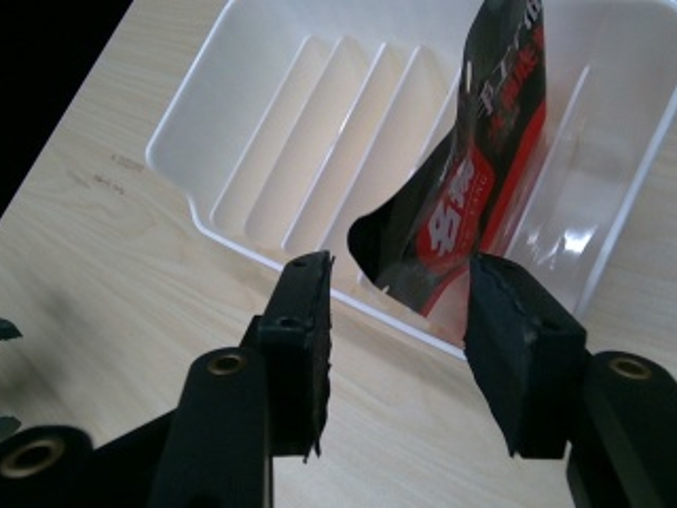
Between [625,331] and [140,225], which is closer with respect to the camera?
[625,331]

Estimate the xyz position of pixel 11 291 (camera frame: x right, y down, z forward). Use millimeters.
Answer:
(-306, 35, 439)

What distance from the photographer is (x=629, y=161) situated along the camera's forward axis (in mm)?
226

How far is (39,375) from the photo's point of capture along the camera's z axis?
38.5 cm

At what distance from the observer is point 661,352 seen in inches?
7.86

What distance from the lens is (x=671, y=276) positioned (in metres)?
0.206

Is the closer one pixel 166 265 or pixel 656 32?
pixel 656 32

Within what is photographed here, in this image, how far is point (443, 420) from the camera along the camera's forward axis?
0.232 m

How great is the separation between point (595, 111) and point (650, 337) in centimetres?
10.9

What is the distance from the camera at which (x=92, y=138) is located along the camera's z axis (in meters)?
0.459

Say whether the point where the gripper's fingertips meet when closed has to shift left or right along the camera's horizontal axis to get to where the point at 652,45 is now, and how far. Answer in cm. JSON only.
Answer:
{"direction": "right", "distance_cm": 10.5}

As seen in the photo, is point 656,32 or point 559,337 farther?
point 656,32

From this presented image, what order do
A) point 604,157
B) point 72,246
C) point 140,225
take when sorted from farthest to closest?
point 72,246
point 140,225
point 604,157

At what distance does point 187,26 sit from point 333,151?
1.000 ft

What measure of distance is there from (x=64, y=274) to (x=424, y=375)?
33.6 cm

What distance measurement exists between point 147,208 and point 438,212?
0.320m

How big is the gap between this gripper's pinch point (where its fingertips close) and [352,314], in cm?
16.4

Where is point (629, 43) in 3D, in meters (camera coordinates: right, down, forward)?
(0.113, -0.082, 0.174)

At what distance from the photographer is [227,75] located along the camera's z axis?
274mm

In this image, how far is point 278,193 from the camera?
0.254 m

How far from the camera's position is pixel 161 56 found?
451 millimetres

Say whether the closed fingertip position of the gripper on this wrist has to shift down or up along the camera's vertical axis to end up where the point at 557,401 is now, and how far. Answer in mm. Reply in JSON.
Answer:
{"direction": "down", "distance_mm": 17}

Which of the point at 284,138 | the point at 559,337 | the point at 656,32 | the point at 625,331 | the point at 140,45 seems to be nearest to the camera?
the point at 559,337

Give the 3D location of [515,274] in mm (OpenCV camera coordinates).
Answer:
(34, 4, 87)

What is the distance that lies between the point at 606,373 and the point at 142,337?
33.8 centimetres

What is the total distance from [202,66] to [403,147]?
12.4 centimetres

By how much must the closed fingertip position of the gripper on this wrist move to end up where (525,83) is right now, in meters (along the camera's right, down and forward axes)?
(0.051, -0.064, 0.041)
